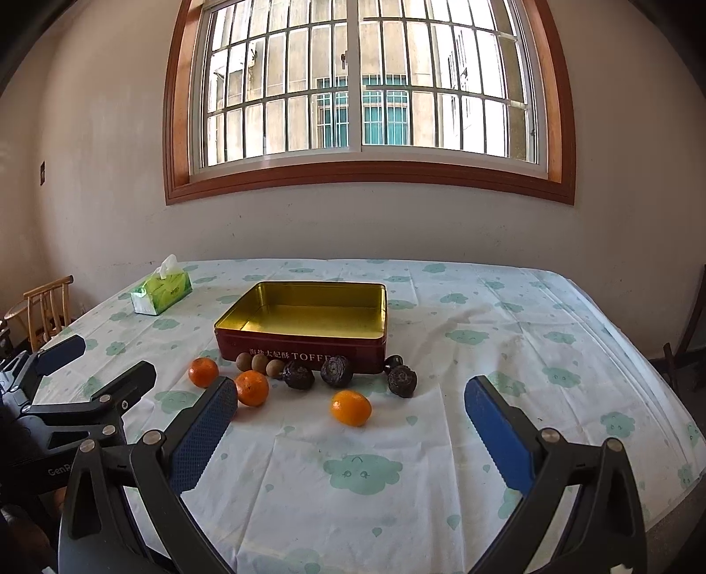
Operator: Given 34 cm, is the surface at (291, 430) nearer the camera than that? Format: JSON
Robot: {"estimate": true}
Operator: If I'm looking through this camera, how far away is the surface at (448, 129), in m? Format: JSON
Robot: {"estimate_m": 0.851}
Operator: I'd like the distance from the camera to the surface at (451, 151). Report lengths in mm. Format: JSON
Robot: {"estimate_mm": 781}
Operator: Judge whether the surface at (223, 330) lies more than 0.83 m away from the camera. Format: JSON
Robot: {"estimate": false}
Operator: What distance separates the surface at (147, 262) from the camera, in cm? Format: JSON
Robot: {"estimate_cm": 102.2}
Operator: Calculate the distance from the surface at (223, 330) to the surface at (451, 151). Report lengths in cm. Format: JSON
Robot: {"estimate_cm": 87.1}
